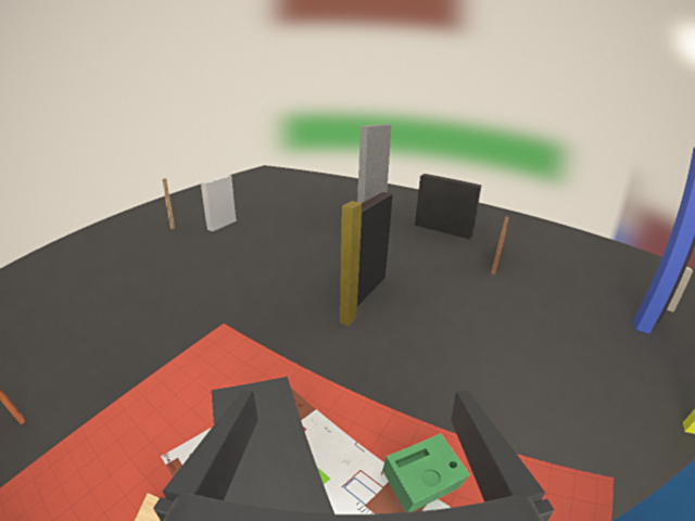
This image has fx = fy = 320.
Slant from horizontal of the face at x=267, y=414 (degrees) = 0
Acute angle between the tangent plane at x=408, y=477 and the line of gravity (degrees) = 90
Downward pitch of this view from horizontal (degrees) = 28
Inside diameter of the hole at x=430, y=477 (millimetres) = 23
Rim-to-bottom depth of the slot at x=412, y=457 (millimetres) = 14
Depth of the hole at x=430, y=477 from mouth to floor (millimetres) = 4
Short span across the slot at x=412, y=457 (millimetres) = 10
